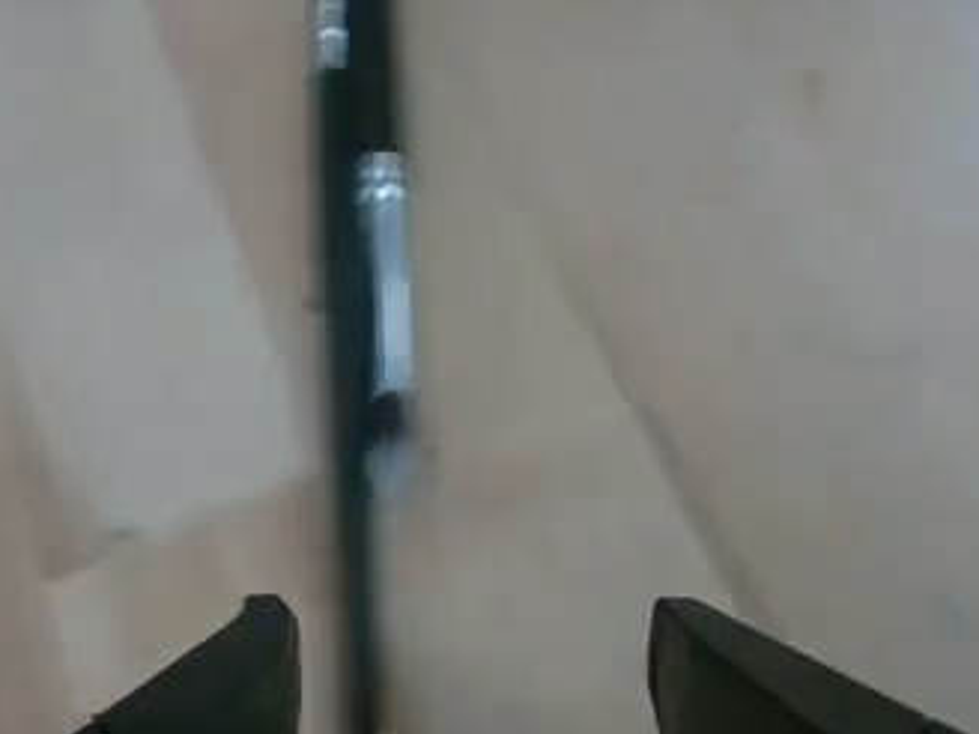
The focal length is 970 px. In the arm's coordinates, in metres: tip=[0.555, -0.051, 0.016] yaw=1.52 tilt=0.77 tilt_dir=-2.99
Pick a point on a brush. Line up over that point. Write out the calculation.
Brush: pixel (356, 374)
Where the gripper would land: (507, 670)
Error right in the image: about -0.020 m
Error up in the image: about 0.043 m
Image right, in the arm's axes = (cos(yaw), sin(yaw)) = (cos(1.52), sin(1.52)) = (0.051, 0.999)
Image up, in the arm's axes = (-sin(yaw), cos(yaw)) = (-0.999, 0.051)
Move = error right * image right + error up * image up = -0.020 * (0.051, 0.999) + 0.043 * (-0.999, 0.051) = (-0.044, -0.018) m
Target = tip + move = (0.555, -0.051) + (-0.044, -0.018) = (0.511, -0.069) m
Distance to move = sqrt((-0.044)^2 + (-0.018)^2) = 0.048 m
Lined up before the move (within 0.02 m)? 0.048 >= 0.02, so no
